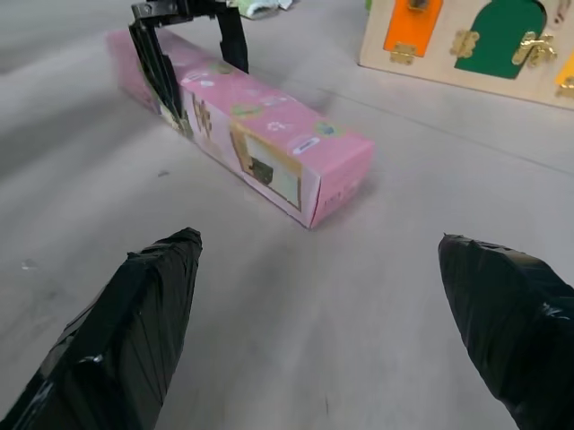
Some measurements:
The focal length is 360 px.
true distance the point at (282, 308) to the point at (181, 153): 0.154 meters.
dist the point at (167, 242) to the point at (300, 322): 0.112 meters.
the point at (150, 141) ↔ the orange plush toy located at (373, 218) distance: Not in this picture.
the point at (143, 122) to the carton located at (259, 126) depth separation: 0.074 meters.
